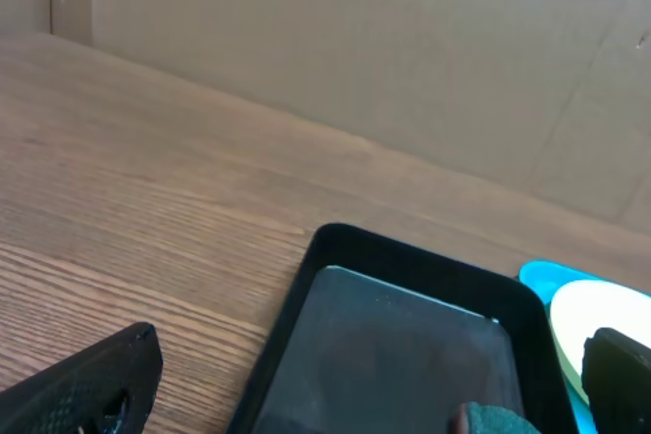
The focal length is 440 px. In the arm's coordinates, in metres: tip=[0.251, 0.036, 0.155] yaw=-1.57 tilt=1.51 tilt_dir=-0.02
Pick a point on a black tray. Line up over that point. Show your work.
Black tray: at (361, 357)
Going straight down, the gripper lands: below the picture
Offset right in the picture ≈ 0.043 m
Offset up in the picture ≈ 0.138 m
Picture right, in the arm's axes = (cos(yaw), sin(yaw)) = (cos(-1.57), sin(-1.57)) = (0.001, -1.000)
Picture up, in the arm's axes = (-sin(yaw), cos(yaw)) = (1.000, 0.001)
Move = offset right * picture right + offset up * picture up = 0.043 * (0.001, -1.000) + 0.138 * (1.000, 0.001) = (0.138, -0.043) m
Goal = tip + move = (0.251, 0.036) + (0.138, -0.043) = (0.389, -0.007) m
Distance to move = sqrt(0.138^2 + (-0.043)^2) = 0.145 m
Lined up already (within 0.02 m)? 0.145 >= 0.02, so no
